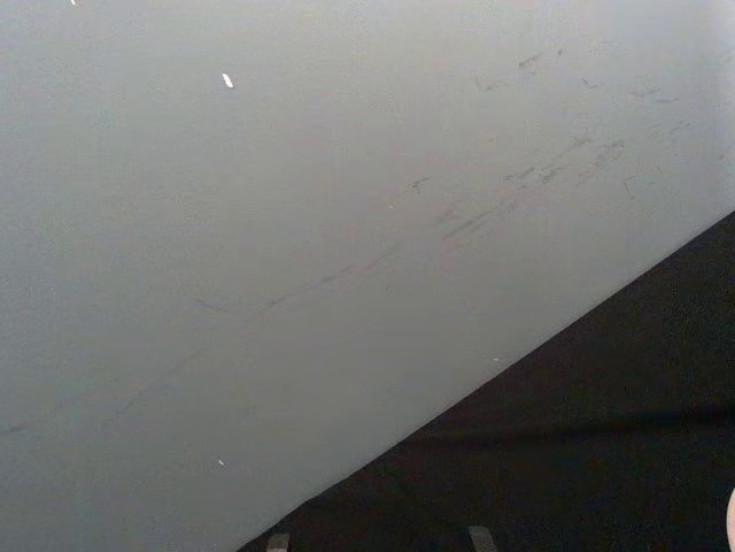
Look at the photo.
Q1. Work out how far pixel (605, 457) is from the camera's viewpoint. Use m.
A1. 0.343

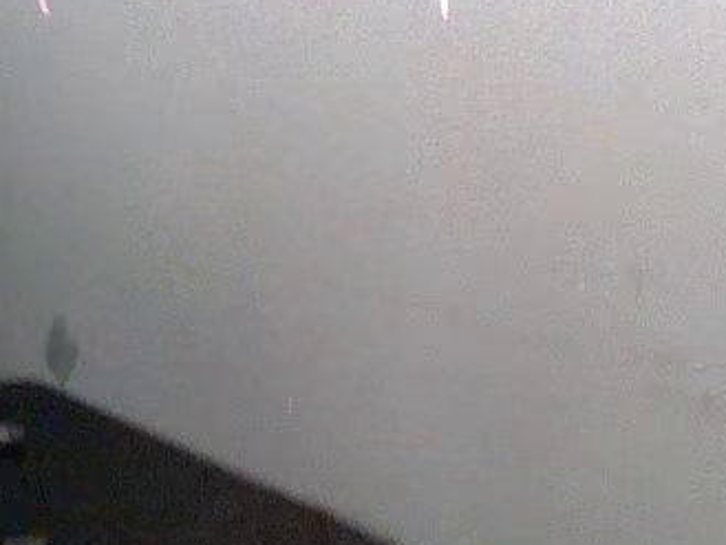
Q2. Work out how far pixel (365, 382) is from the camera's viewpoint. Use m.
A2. 0.593

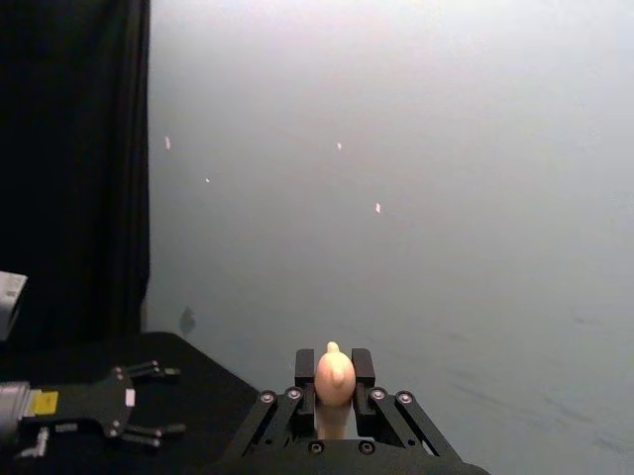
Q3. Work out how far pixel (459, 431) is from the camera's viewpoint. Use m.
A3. 0.460

